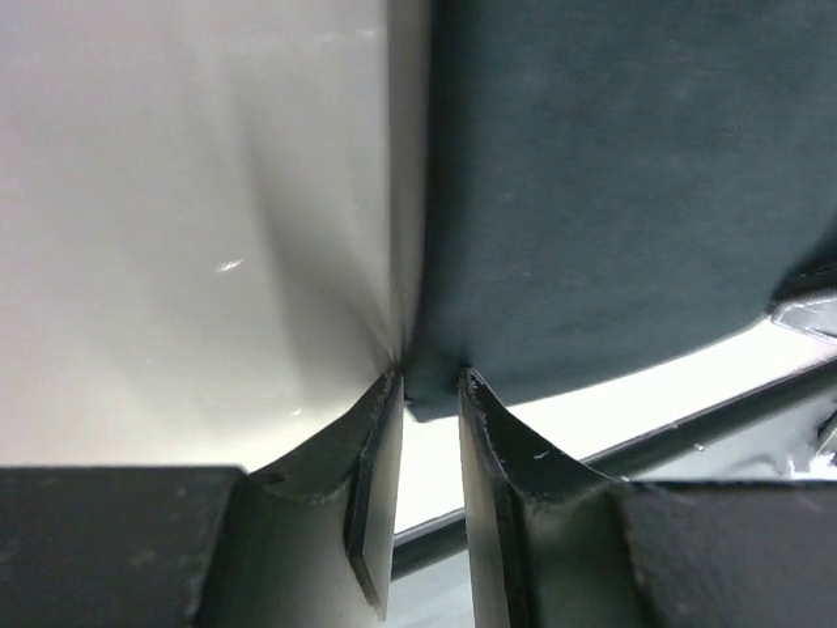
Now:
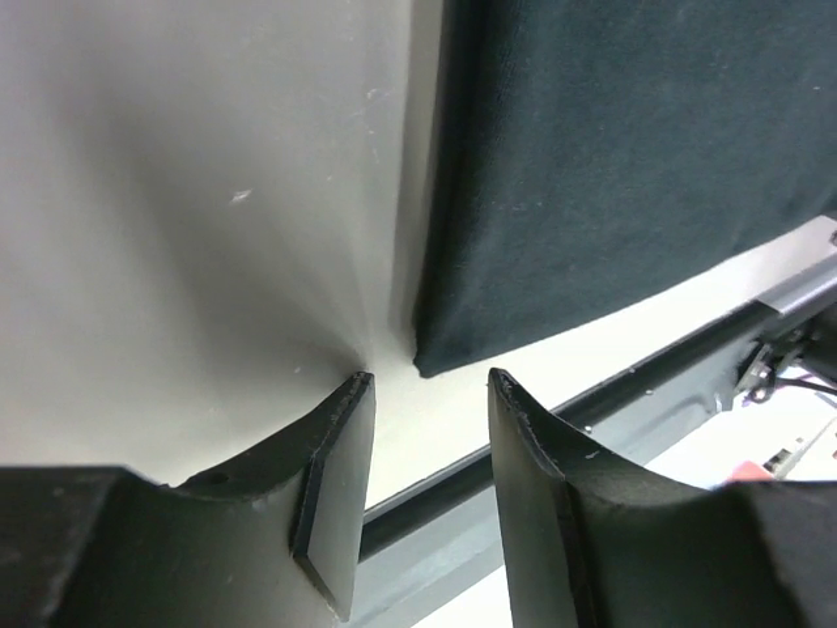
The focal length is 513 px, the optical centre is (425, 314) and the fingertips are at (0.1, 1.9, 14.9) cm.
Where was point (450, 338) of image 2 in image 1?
[438, 385]
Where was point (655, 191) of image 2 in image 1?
[674, 258]
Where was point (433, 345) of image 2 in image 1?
[424, 389]
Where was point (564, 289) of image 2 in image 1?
[568, 350]
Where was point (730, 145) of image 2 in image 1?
[766, 210]
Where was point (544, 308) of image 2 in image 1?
[546, 366]
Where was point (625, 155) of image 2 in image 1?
[630, 225]
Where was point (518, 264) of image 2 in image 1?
[509, 327]
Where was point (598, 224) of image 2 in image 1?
[603, 291]
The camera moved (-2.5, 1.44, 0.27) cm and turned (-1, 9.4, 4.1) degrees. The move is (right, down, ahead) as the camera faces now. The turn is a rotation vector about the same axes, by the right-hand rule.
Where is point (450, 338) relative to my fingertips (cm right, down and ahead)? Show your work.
In image 1: (438, 385)
Lens distortion: small
With the camera's turn undone = (438, 385) rotated by (1, -9.4, -4.1) degrees = (358, 378)
Parallax in x = 358 - 450 = -92 px
Pixels from centre = 358 - 425 = -67 px
Depth = (focal length * move right - pixels from centre * move ahead) / parallax = (513 * (-2.5) - (-67) * 0.27) / (-92) = (-1282.5 - (-18.09)) / (-92) = -1264.41 / (-92) = 13.7 cm
Right of the camera = (x - centre x) * depth / focal length = (450 - 425) * 13.7 / 513 = 0.7 cm
Down from the camera = (y - centre y) * depth / focal length = (338 - 314) * 13.7 / 513 = 0.6 cm
Offset = (right, down, depth) - fingertips = (0.7, 0.6, 13.7) - (0.1, 1.9, 14.9) = (0.6, -1.3, -1.2) cm
Between the fingers? maybe
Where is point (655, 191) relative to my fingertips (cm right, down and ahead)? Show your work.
In image 1: (674, 258)
Lens distortion: small
With the camera's turn undone = (674, 258) rotated by (1, -9.4, -4.1) degrees = (573, 239)
Parallax in x = 573 - 655 = -82 px
Pixels from centre = 573 - 425 = 148 px
Depth = (focal length * move right - pixels from centre * move ahead) / parallax = (513 * (-2.5) - 148 * 0.27) / (-82) = (-1282.5 - 39.96) / (-82) = -1322.46 / (-82) = 16.1 cm
Right of the camera = (x - centre x) * depth / focal length = (655 - 425) * 16.1 / 513 = 7.2 cm
Down from the camera = (y - centre y) * depth / focal length = (191 - 314) * 16.1 / 513 = -3.9 cm
Offset = (right, down, depth) - fingertips = (7.2, -3.9, 16.1) - (0.1, 1.9, 14.9) = (7.1, -5.8, 1.2) cm
Between the fingers? no
